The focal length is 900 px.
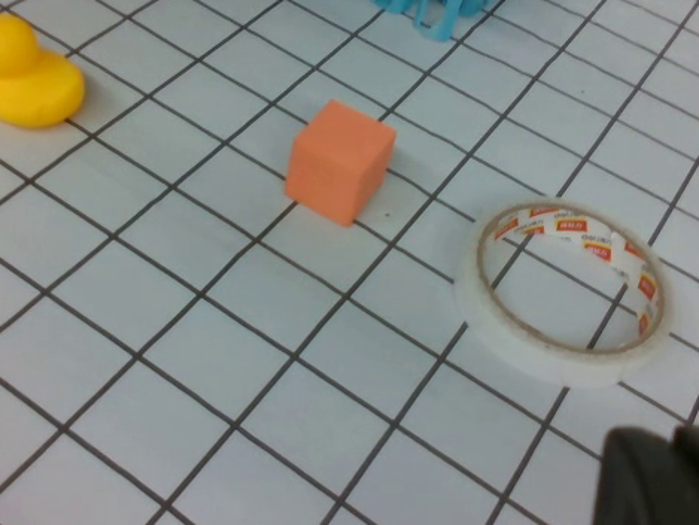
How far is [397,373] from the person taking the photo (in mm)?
380

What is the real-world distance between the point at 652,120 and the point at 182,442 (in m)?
0.327

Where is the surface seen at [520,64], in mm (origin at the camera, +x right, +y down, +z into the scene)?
(98, -114, 524)

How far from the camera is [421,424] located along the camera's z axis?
14.44 inches

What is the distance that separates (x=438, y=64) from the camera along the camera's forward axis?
51.1 cm

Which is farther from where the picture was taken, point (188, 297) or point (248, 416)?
point (188, 297)

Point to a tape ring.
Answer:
(562,291)

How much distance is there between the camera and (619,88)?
52.8cm

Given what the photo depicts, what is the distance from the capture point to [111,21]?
0.480m

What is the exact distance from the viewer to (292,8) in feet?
1.697

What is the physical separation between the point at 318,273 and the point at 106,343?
0.099m

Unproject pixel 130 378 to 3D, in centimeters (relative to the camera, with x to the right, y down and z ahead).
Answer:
(-8.7, 4.6, 35.3)

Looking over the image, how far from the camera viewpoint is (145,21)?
48.5 centimetres

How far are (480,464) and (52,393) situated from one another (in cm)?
16.9

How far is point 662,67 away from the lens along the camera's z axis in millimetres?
549

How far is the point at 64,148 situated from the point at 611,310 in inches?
10.48

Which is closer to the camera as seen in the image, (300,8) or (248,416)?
(248,416)

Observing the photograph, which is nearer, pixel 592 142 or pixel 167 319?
pixel 167 319
